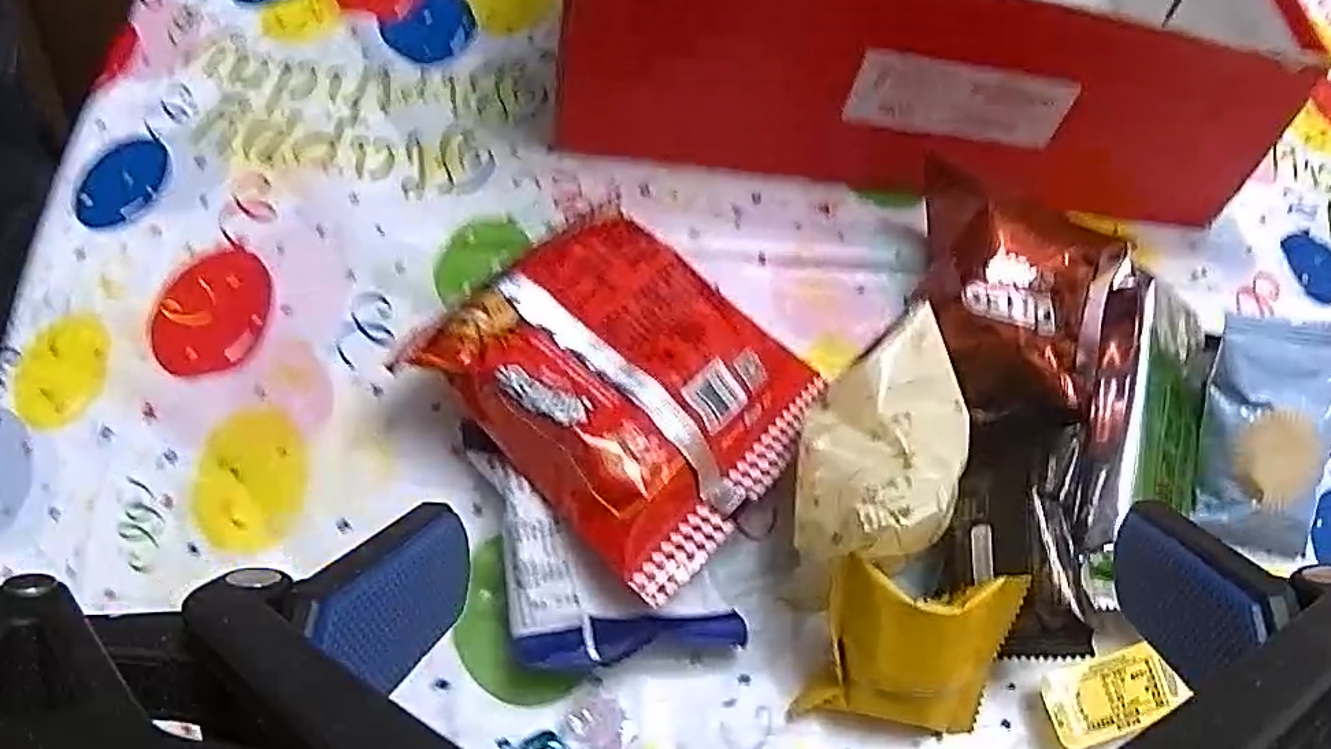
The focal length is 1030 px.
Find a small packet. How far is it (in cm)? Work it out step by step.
Position in the image: (885, 445)
Opposite edges: (798, 453), (965, 460)
Apparent size = √((965 − 798)² + (460 − 453)²) = 167 px
True size ≈ 4.6 cm
Depth = focal length × true size ÷ apparent size = 1030 × 4.6 ÷ 167 = 28.4 cm
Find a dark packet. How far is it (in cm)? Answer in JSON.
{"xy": [1007, 526], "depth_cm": 28.7}
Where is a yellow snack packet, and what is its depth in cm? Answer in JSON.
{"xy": [915, 662], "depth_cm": 25.9}
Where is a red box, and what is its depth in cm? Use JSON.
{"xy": [855, 13], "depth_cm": 32.2}
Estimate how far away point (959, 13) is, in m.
0.323
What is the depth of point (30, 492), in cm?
24.9
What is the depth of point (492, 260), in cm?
34.0
